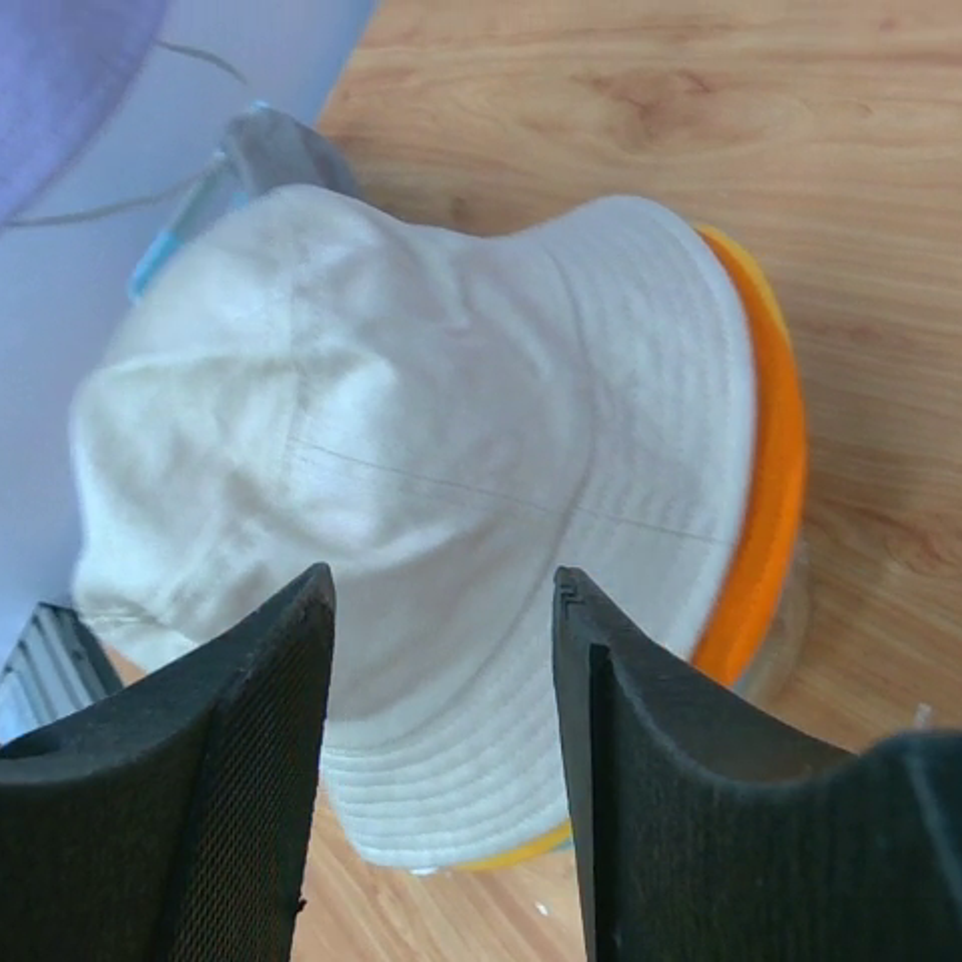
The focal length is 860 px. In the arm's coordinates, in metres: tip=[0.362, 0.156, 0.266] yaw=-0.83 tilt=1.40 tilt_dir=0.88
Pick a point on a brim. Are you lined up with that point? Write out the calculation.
Brim: at (443, 796)
Going straight down, the gripper lands at: (881, 774)
Offset right in the image ≈ -0.091 m
Offset up in the image ≈ -0.016 m
Image right, in the arm's axes = (cos(yaw), sin(yaw)) = (cos(-0.83), sin(-0.83)) = (0.675, -0.738)
Image up, in the arm's axes = (-sin(yaw), cos(yaw)) = (0.738, 0.675)
Move = offset right * image right + offset up * image up = -0.091 * (0.675, -0.738) + (-0.016) * (0.738, 0.675) = (-0.073, 0.056) m
Target = tip + move = (0.362, 0.156) + (-0.073, 0.056) = (0.289, 0.212) m
Length of the move = sqrt((-0.073)^2 + 0.056^2) = 0.092 m
Lined up (within 0.02 m)? 0.092 >= 0.02, so no
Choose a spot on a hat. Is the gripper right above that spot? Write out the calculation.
Hat: at (427, 405)
Going straight down, the gripper lands at: (881, 774)
Offset right in the image ≈ -0.029 m
Offset up in the image ≈ 0.062 m
Image right, in the arm's axes = (cos(yaw), sin(yaw)) = (cos(-0.83), sin(-0.83)) = (0.675, -0.738)
Image up, in the arm's axes = (-sin(yaw), cos(yaw)) = (0.738, 0.675)
Move = offset right * image right + offset up * image up = -0.029 * (0.675, -0.738) + 0.062 * (0.738, 0.675) = (0.026, 0.063) m
Target = tip + move = (0.362, 0.156) + (0.026, 0.063) = (0.388, 0.219) m
Length of the move = sqrt(0.026^2 + 0.063^2) = 0.068 m
Lined up (within 0.02 m)? 0.068 >= 0.02, so no
